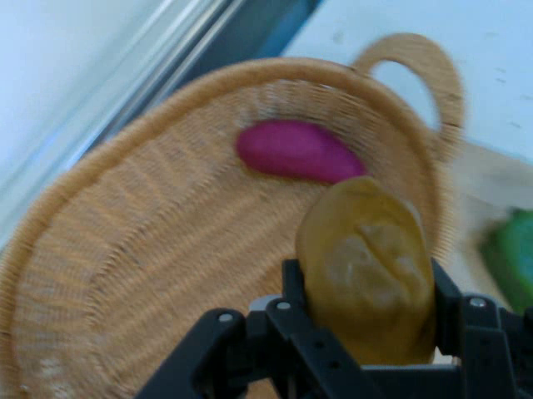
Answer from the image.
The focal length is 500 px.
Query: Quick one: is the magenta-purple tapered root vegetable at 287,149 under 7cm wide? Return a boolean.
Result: True
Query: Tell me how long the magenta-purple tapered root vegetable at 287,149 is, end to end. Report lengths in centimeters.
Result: I'd guess 9.9cm.
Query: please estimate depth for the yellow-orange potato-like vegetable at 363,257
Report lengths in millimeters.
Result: I'd say 151mm.
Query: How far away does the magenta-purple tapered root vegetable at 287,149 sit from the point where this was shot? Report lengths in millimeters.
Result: Looks like 403mm.
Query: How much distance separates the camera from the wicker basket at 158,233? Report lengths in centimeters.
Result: Approximately 44.7cm.
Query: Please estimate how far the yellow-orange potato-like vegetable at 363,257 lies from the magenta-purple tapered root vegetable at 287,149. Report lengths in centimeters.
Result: Around 25.8cm, point to point.
